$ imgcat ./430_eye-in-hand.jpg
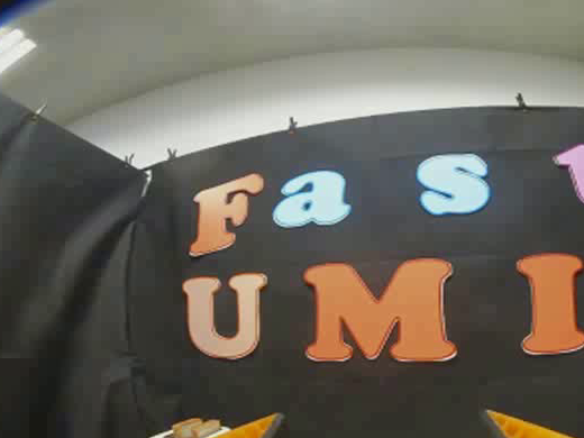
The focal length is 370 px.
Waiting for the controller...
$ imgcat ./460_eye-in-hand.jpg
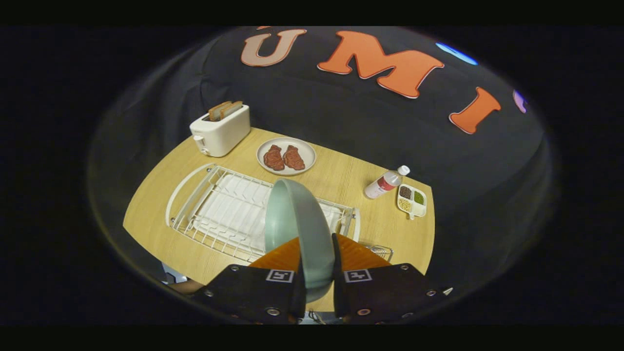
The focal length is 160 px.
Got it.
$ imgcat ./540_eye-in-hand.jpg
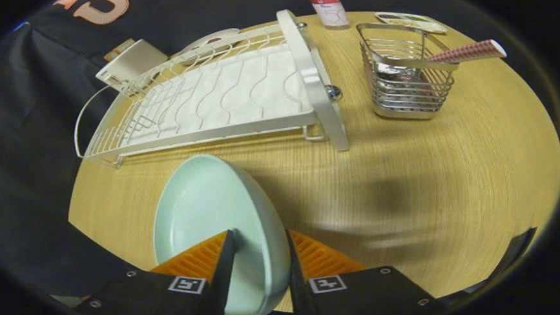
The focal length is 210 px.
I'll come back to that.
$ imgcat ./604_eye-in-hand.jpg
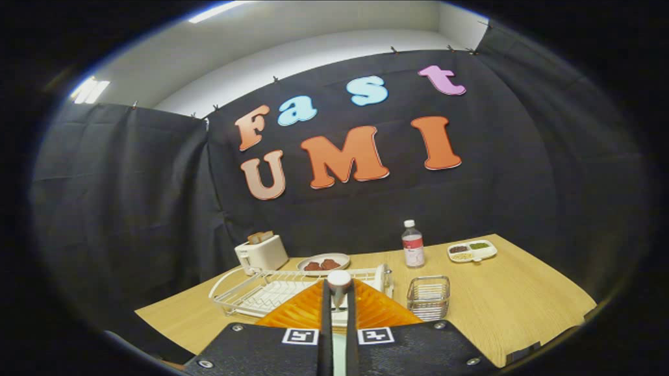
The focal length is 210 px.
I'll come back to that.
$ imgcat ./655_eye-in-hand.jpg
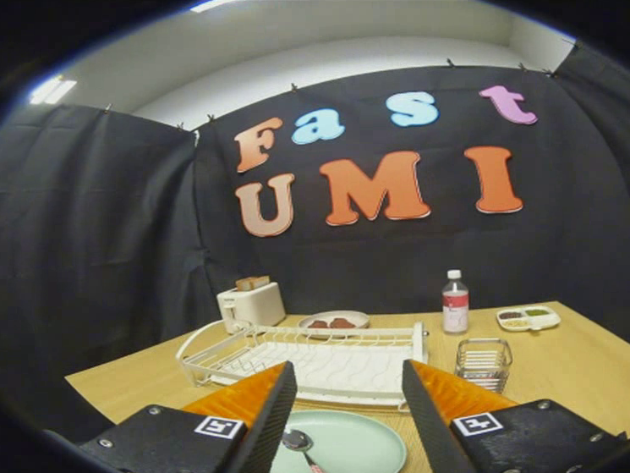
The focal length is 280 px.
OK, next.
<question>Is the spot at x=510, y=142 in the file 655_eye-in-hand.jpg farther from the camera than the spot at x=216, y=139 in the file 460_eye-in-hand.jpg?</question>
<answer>yes</answer>
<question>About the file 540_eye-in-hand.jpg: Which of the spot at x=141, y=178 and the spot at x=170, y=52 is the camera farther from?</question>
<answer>spot at x=170, y=52</answer>
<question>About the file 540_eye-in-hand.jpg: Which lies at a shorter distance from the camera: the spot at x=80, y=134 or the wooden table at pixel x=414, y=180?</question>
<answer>wooden table at pixel x=414, y=180</answer>
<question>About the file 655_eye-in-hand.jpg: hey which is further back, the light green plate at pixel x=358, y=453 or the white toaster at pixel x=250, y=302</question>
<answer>white toaster</answer>
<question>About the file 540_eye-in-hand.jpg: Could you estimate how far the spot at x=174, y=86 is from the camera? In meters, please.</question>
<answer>0.379</answer>
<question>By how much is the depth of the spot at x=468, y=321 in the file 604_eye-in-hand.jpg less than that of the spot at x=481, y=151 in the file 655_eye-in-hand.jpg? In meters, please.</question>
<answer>0.508</answer>
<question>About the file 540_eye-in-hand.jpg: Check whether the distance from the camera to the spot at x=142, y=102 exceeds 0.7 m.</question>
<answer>no</answer>
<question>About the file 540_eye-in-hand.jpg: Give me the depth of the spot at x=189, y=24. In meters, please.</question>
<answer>0.481</answer>
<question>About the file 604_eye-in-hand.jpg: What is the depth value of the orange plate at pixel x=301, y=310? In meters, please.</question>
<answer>0.091</answer>
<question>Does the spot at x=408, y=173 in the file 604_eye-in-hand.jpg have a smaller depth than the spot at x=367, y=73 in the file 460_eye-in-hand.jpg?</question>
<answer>no</answer>
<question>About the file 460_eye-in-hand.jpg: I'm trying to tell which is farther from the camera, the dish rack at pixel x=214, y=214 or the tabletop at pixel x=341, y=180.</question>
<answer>tabletop</answer>
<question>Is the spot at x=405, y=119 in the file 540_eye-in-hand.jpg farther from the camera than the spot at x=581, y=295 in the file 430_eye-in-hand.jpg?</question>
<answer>no</answer>
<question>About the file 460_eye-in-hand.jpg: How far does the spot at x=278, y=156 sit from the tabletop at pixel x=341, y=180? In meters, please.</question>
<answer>0.225</answer>
